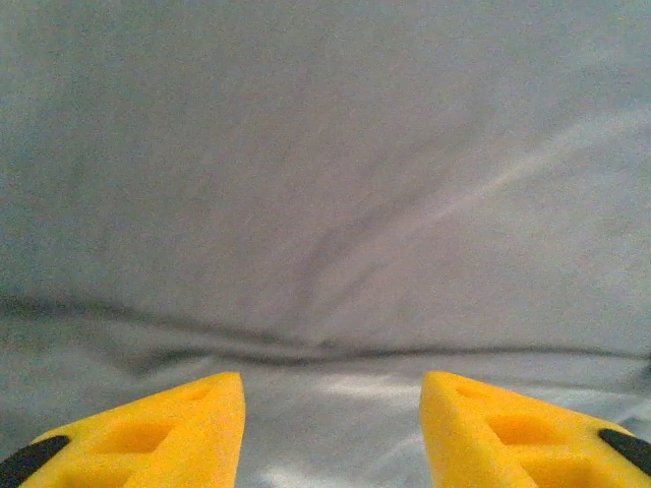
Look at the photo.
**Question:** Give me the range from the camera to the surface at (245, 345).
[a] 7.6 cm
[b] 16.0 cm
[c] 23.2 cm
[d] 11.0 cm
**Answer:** b

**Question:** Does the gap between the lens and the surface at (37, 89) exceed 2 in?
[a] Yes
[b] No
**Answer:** a

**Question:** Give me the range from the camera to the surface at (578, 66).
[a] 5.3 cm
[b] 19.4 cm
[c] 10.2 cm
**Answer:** b

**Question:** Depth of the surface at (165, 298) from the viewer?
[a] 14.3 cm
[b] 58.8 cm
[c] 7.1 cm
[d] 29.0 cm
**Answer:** a

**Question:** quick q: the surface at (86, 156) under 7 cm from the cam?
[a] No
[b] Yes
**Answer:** a

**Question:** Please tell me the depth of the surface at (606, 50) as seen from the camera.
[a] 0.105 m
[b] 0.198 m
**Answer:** b

